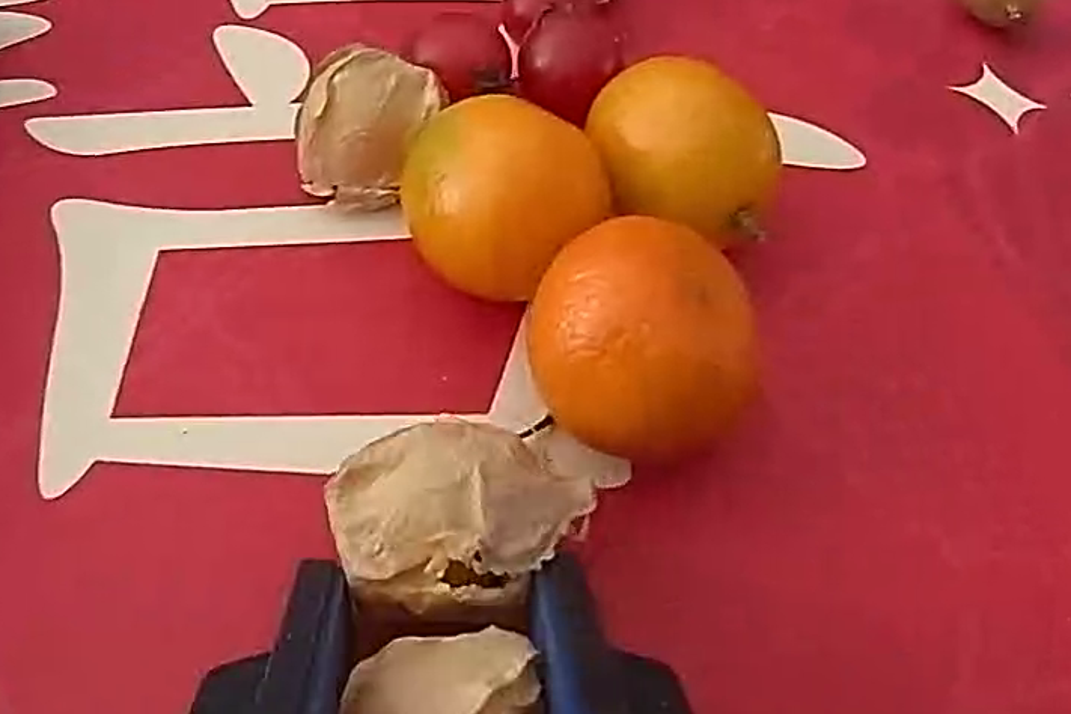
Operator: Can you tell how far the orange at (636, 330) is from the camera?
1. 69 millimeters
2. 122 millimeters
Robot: 2
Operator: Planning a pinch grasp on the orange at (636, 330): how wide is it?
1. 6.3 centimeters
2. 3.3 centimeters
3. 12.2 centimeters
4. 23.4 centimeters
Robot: 2
